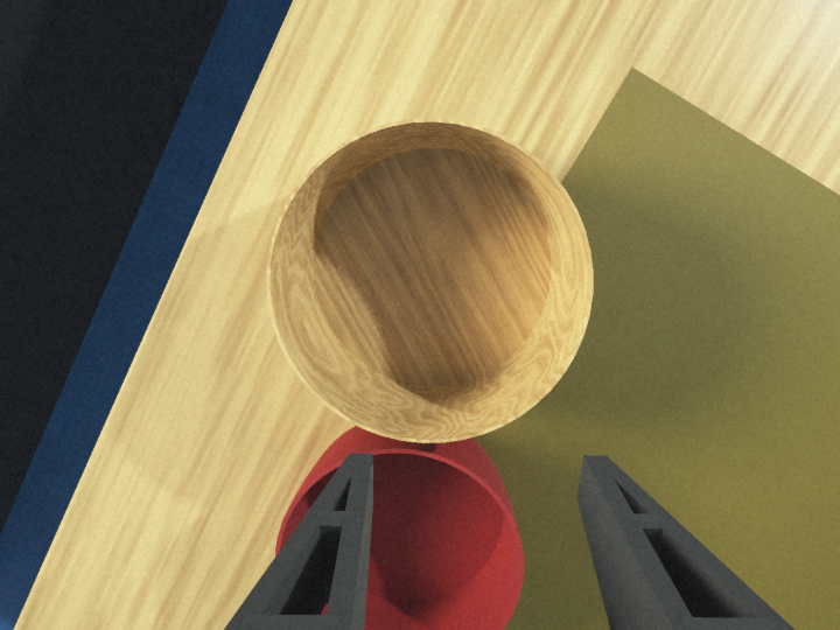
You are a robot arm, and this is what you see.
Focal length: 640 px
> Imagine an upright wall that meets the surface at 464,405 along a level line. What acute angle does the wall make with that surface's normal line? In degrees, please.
about 87°
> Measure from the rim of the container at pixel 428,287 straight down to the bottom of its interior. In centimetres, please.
about 6.9 centimeters
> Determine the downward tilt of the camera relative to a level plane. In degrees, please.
about 80°
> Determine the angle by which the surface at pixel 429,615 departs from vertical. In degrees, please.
about 4°
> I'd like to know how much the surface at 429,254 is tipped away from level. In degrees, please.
about 0°
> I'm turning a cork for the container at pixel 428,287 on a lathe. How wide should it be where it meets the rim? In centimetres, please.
about 12.7 centimeters
